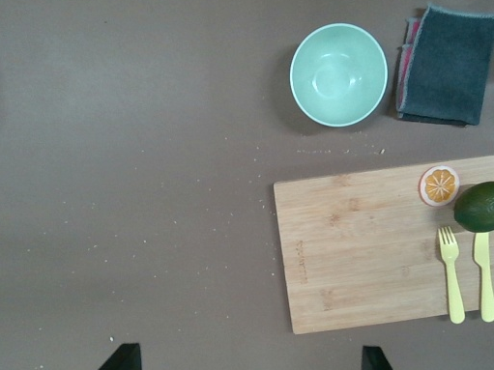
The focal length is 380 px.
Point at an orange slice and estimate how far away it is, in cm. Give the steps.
Location: (439, 183)
Endpoints: (439, 165), (439, 205)
Size in the image = 205 - 165 = 40 px
Real size ≈ 5.6 cm
Distance = focal length × real size / size in the image = 380 × 5.6 / 40 = 53.2 cm
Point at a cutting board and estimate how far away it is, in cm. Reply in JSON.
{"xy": [362, 255], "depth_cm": 55.1}
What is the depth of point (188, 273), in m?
0.568
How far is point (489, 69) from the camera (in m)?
0.508
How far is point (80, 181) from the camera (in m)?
0.532
